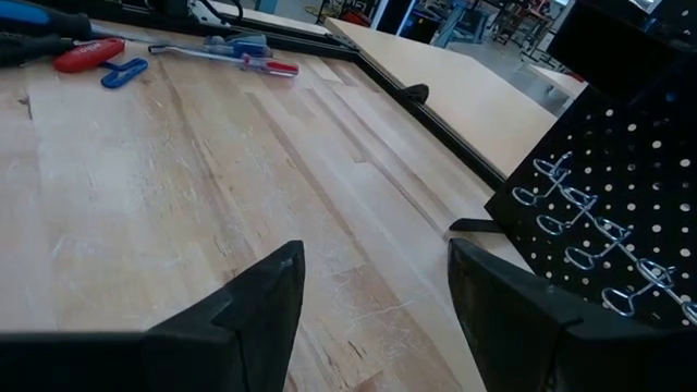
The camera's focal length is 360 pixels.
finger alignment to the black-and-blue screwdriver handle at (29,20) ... 0.327 m to the left, 0.094 m up
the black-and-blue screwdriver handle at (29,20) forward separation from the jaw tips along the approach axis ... 0.294 m
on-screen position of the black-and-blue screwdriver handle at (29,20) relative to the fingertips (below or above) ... above
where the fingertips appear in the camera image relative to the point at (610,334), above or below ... above
